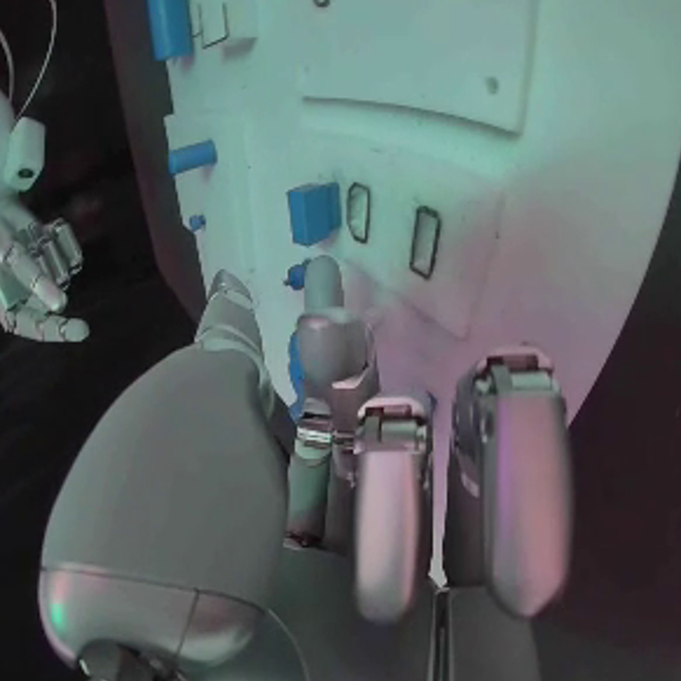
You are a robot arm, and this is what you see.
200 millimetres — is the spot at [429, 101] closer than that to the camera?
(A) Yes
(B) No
A
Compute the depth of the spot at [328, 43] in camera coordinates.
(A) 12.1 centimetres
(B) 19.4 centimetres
A
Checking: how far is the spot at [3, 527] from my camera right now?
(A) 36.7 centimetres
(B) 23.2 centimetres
A
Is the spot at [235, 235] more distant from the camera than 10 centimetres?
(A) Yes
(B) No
A
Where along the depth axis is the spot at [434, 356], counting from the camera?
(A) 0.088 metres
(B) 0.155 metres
B
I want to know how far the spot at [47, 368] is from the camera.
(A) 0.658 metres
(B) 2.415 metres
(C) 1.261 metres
A
